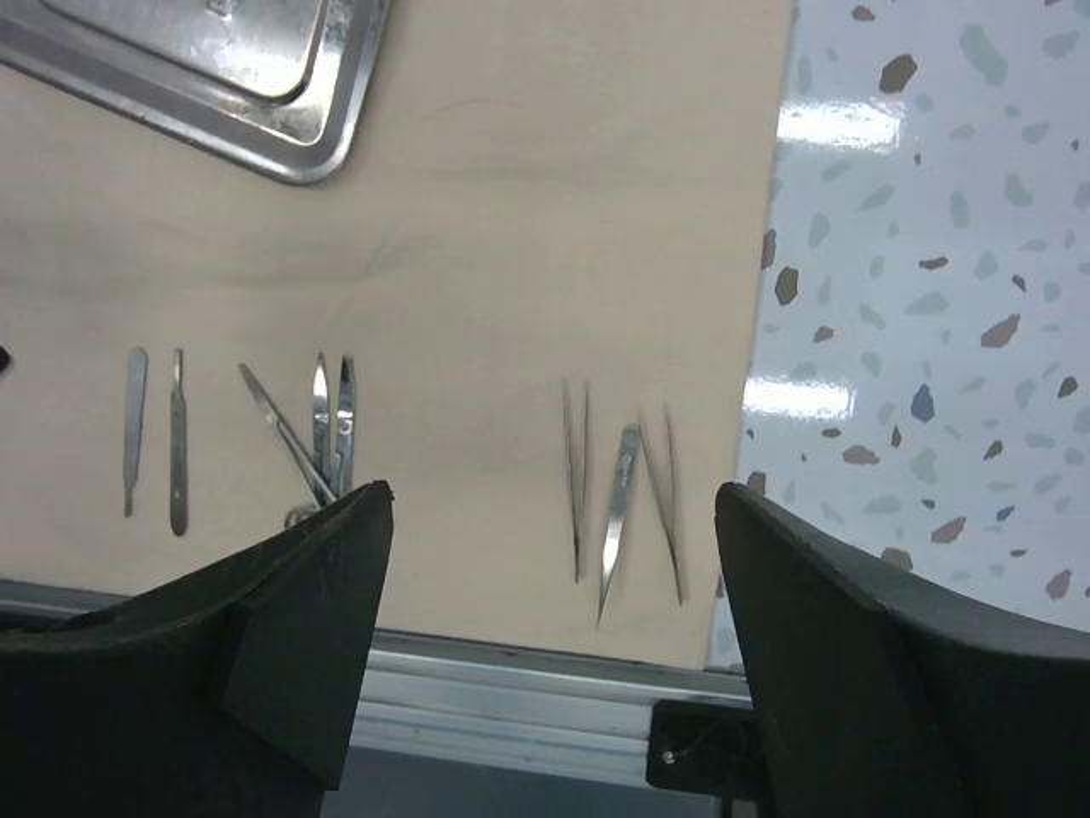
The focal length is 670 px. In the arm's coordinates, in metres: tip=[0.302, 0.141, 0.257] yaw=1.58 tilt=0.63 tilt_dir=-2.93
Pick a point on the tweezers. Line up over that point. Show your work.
Tweezers: pixel (665, 498)
Spot straight below the gripper: (619, 341)
Error right in the image ≈ 0.029 m
Error up in the image ≈ -0.096 m
Image right, in the arm's axes = (cos(yaw), sin(yaw)) = (cos(1.58), sin(1.58)) = (-0.009, 1.000)
Image up, in the arm's axes = (-sin(yaw), cos(yaw)) = (-1.000, -0.009)
Move = error right × image right + error up × image up = 0.029 × (-0.009, 1.000) + (-0.096) × (-1.000, -0.009) = (0.096, 0.030) m
New position = tip + move = (0.302, 0.141) + (0.096, 0.030) = (0.398, 0.171) m
Length of the move = √(0.096² + 0.030²) = 0.101 m
Already lined up (within 0.02 m)? 0.101 ≥ 0.02, so no
